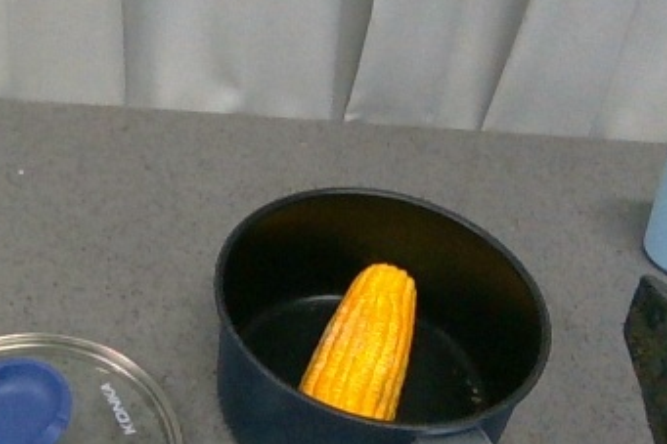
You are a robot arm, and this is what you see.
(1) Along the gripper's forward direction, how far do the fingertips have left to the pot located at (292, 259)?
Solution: 306 mm.
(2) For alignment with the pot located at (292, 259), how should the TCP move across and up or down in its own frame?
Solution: Right by 32 mm, down by 229 mm.
